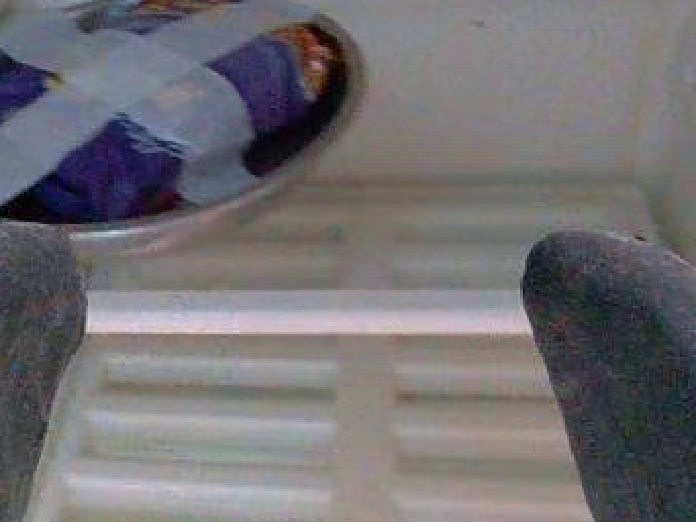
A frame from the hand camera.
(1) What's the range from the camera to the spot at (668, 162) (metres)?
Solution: 0.472
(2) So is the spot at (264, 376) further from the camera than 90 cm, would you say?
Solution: no
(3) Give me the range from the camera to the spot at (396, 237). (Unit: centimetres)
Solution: 47.1
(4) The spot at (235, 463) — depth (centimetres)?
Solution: 39.4
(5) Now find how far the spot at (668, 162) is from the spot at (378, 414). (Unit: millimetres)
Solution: 214
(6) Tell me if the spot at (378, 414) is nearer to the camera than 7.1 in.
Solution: no
